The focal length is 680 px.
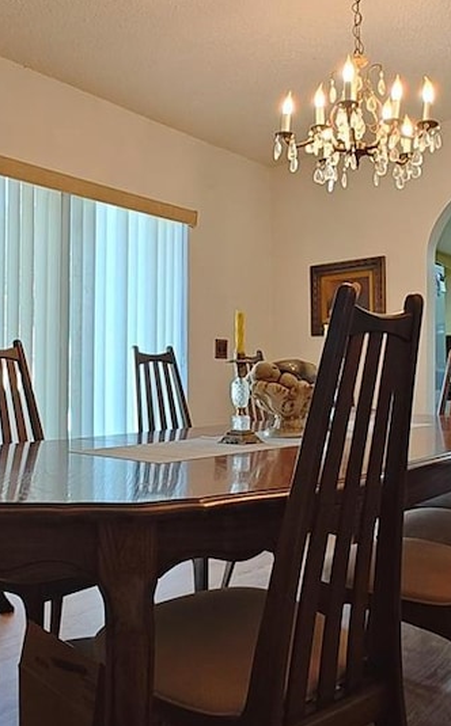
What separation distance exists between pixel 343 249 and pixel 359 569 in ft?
11.7

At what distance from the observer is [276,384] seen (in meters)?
2.20

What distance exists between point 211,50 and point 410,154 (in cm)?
119

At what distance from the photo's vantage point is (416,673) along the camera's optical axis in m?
2.28

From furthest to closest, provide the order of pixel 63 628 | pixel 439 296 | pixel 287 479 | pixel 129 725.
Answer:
pixel 439 296 > pixel 63 628 > pixel 287 479 > pixel 129 725

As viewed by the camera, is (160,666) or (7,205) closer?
(160,666)

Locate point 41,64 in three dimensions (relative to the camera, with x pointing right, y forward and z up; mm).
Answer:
(-913, 3279, 1486)

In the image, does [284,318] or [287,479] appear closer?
[287,479]

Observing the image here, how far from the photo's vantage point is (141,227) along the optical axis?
406cm

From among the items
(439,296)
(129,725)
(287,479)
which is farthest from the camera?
(439,296)

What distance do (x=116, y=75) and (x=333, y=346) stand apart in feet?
9.49

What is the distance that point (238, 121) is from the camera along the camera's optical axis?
4051 mm

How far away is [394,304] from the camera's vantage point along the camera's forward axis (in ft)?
13.9

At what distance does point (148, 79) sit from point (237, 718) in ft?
10.3

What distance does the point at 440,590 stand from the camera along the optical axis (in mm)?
1641

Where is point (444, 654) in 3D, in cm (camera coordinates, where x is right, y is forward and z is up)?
(75, 242, -99)

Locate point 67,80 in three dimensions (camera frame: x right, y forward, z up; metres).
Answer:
(-0.83, 3.46, 1.48)

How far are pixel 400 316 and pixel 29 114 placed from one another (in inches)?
110

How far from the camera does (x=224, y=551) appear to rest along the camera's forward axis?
1205 millimetres

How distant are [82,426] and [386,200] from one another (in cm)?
237

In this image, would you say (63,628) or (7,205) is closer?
(63,628)

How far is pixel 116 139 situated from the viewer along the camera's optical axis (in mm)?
3802

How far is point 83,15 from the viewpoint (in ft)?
9.26
